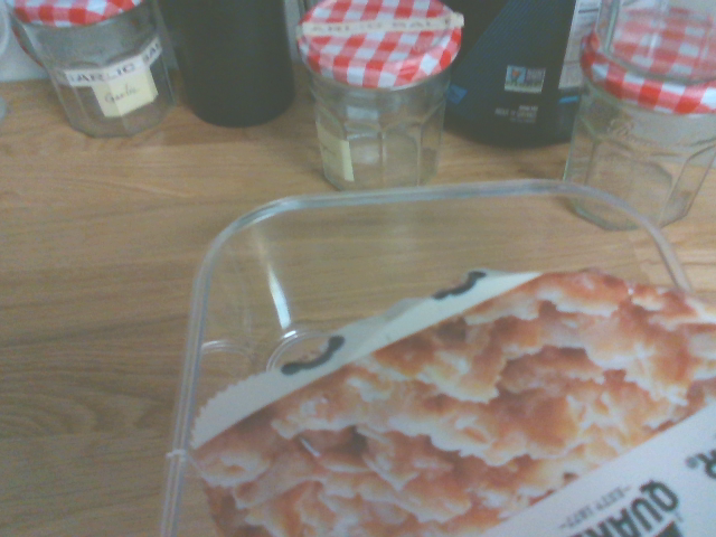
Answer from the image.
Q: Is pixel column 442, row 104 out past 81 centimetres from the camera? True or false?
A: false
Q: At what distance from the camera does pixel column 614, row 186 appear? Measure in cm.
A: 39.0 centimetres
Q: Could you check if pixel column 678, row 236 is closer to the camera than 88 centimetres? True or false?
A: true
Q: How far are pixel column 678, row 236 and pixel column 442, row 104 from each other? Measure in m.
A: 0.157 metres
